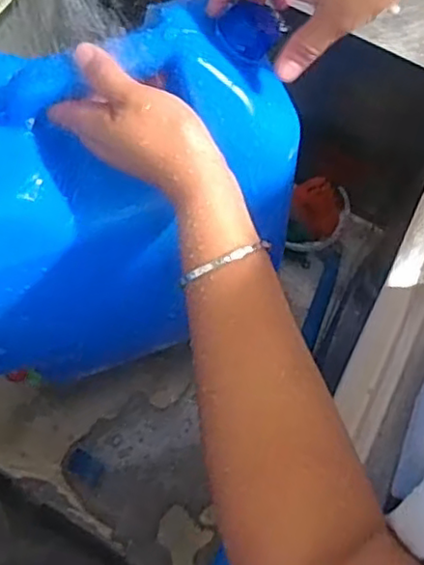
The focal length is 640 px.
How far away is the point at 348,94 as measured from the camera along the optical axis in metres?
0.85

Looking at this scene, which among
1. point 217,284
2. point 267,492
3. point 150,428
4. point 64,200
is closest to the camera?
point 267,492

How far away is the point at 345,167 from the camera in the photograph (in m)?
0.90

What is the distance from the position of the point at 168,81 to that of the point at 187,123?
4.5 cm

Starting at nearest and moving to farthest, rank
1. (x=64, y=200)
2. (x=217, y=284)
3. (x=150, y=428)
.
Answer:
(x=217, y=284) < (x=64, y=200) < (x=150, y=428)

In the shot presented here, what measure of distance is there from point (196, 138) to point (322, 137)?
552 millimetres

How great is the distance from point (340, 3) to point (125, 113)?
14.1 cm

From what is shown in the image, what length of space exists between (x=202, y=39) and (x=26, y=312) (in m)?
0.24

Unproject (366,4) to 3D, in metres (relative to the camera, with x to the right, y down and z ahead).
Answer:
(0.089, -0.161, 0.342)

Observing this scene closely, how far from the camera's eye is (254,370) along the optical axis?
1.110 ft

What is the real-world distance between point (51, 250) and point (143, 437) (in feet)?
1.45

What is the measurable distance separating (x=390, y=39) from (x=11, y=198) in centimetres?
39.4

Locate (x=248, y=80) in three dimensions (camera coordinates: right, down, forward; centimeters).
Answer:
(2.5, -13.7, 41.0)

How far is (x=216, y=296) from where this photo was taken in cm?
35.3

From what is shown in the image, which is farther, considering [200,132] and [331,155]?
[331,155]

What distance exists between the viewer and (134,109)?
362 mm

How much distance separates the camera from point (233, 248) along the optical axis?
357mm

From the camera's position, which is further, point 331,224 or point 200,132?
point 331,224

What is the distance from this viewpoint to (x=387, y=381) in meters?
0.49

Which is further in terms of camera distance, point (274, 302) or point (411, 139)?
point (411, 139)

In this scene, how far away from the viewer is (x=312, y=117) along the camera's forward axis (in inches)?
34.07

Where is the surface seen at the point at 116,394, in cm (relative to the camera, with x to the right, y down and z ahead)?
(-12.0, 13.1, 85.1)

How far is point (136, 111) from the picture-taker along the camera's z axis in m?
0.36
